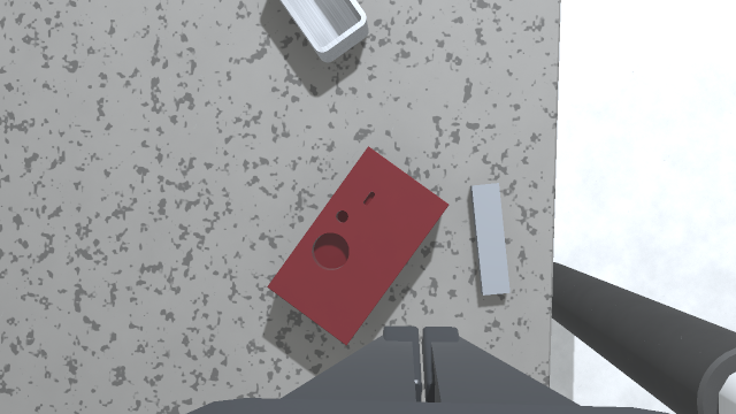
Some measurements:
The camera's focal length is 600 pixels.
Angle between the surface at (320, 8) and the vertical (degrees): 90
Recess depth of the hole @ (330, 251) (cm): 1.1
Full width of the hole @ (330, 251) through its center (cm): 2.8
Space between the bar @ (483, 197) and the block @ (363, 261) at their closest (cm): 2.2
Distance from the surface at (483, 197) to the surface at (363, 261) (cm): 11.2
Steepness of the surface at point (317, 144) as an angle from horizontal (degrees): 0
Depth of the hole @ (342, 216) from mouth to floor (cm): 1.0
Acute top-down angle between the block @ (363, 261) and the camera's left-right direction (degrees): 54
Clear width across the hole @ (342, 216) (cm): 0.9
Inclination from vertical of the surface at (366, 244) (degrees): 90
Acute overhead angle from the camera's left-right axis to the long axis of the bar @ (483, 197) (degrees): 84
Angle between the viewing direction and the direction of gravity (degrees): 3
